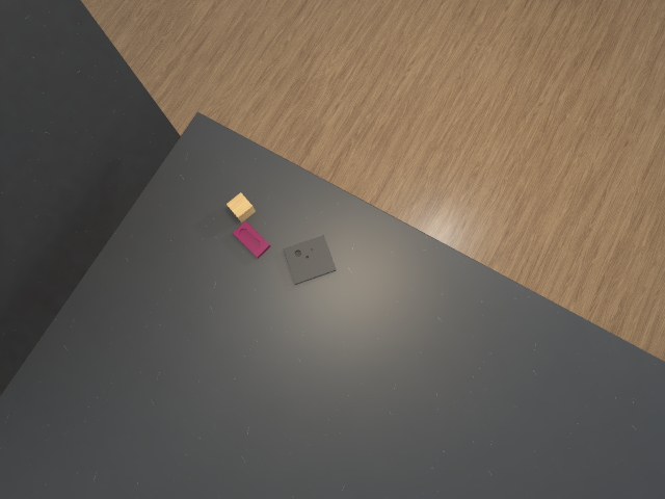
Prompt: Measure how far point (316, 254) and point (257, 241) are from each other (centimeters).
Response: 11.2 centimetres

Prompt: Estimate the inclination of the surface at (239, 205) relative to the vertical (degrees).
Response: 90 deg

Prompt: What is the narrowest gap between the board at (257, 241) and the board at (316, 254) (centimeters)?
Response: 2.5 centimetres

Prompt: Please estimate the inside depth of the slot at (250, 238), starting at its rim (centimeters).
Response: 0.5 centimetres

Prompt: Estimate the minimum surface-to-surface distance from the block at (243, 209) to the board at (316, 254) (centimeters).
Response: 9.2 centimetres

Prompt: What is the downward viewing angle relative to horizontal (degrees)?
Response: 78 deg

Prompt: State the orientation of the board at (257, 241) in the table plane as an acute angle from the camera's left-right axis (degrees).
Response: 44 deg

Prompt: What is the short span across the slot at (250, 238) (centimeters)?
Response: 1.7 centimetres

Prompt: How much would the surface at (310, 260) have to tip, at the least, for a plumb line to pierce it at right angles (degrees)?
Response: 2 deg

